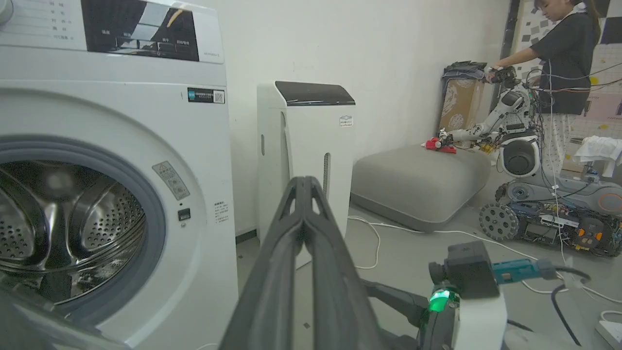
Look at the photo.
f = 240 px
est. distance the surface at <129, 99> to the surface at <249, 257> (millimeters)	847
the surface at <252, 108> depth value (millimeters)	1042
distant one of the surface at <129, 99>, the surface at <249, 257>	surface at <249, 257>
